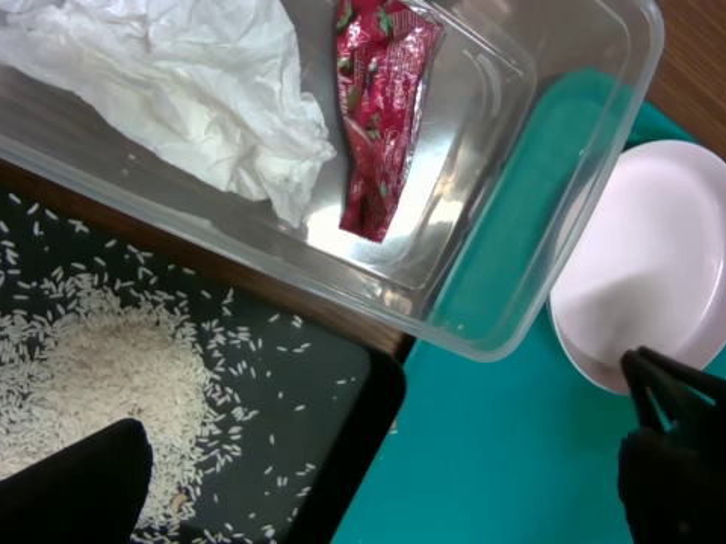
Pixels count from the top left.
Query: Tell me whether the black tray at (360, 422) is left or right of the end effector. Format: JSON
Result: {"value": "left"}
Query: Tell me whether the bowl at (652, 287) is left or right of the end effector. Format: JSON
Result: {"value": "right"}
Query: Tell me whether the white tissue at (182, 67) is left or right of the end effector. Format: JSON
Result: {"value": "left"}
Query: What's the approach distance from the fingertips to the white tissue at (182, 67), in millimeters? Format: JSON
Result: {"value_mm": 180}
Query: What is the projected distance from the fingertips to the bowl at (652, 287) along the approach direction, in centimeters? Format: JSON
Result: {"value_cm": 26.6}
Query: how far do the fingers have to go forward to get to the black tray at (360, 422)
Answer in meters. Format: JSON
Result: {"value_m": 0.180}
